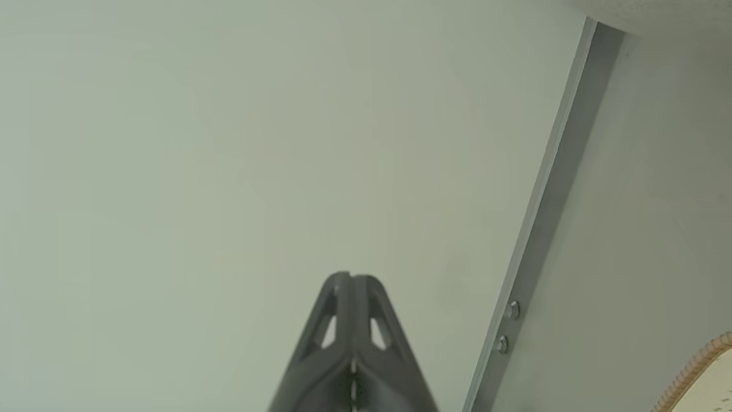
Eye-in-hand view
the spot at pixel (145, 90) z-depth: 52 cm
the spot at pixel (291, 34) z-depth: 53 cm
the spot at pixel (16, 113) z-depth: 50 cm
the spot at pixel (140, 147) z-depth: 54 cm
